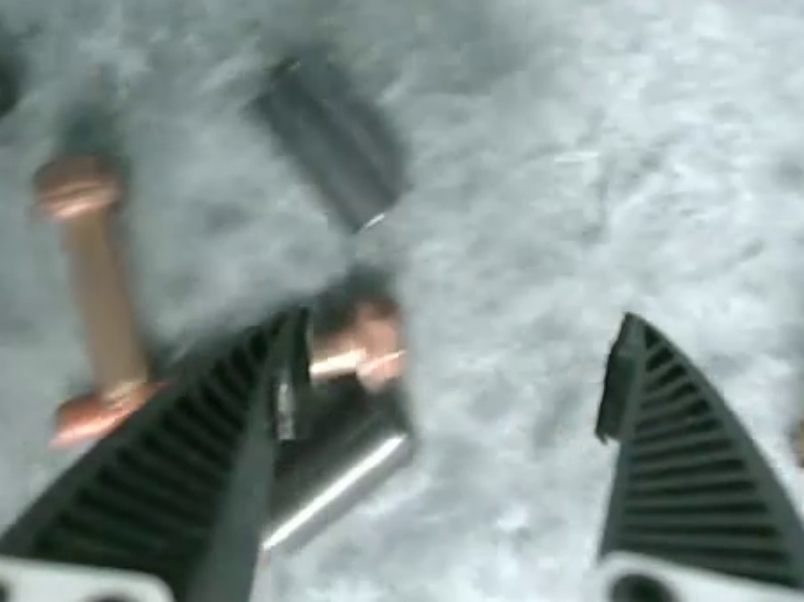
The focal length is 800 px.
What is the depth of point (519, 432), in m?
0.181
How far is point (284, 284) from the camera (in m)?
0.174
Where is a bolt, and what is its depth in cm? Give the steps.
Pixel: (365, 347)
Edges: (357, 305), (357, 376)
Size in the image = 376 - 305 = 71 px
Actual size ~ 1.5 cm
Distance = focal length * actual size / size in the image = 800 * 1.5 / 71 = 16.9 cm
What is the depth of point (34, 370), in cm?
17.1
